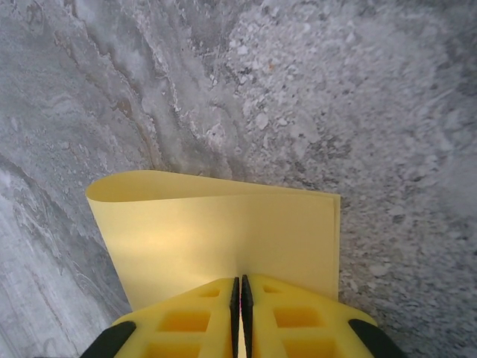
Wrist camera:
From the end effector fingertips to the sheet at column 224, row 232 it is 0.8 inches.
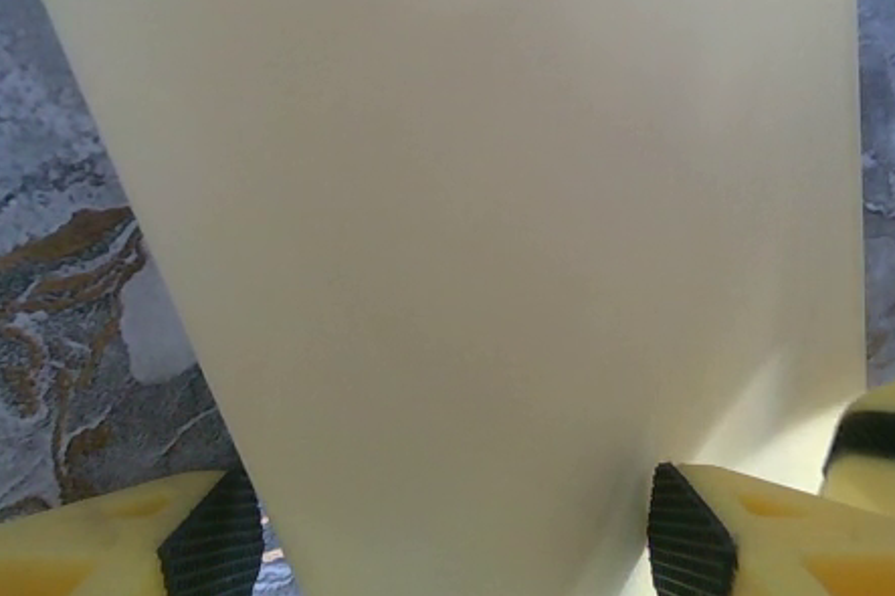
From the end effector fingertips to the paper at column 449, row 128 it is 1.8 inches.
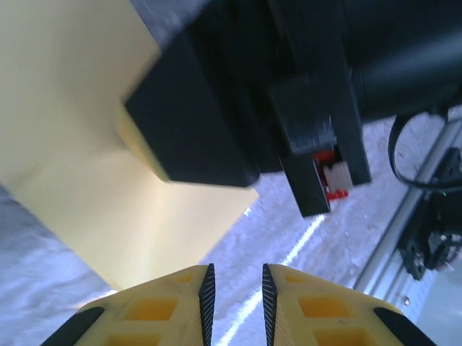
From the end effector fingertips to the metal rail at column 411, row 209 it is 12.8 inches.
